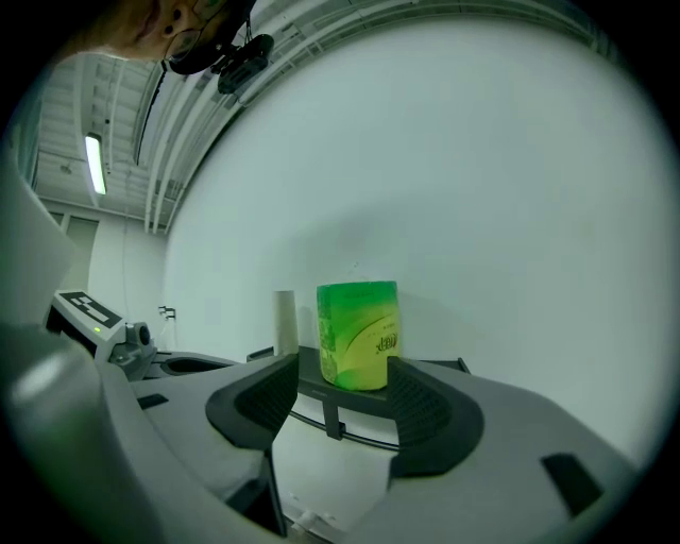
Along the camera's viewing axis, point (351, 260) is 0.246 meters out.
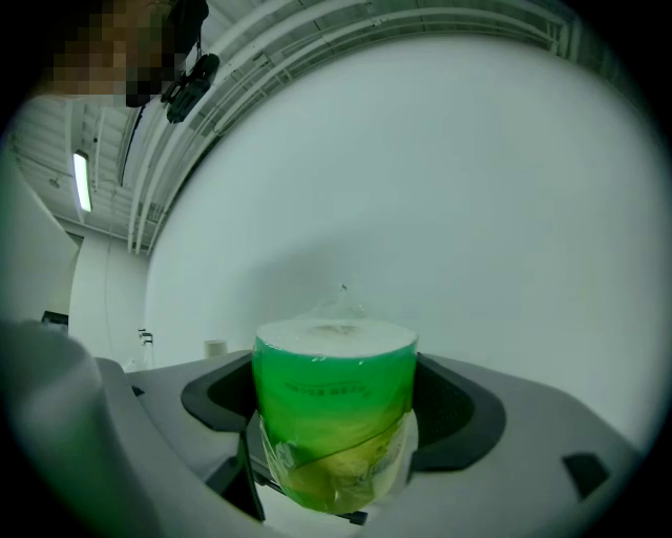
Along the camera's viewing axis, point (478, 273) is 0.121 meters out.
